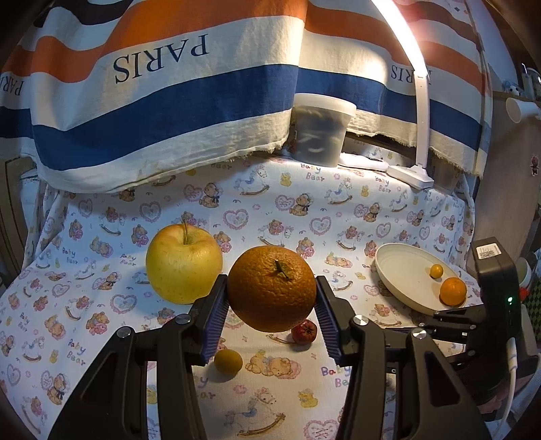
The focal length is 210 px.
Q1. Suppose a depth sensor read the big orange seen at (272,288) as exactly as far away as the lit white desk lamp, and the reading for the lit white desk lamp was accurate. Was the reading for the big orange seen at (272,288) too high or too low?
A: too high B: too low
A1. A

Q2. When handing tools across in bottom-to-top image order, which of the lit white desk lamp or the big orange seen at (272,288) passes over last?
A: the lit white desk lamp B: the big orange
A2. A

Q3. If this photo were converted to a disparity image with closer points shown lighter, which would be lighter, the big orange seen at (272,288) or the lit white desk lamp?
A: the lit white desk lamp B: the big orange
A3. B

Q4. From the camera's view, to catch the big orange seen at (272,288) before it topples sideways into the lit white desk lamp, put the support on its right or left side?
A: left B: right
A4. B

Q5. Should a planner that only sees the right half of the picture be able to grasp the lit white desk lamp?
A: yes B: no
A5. A

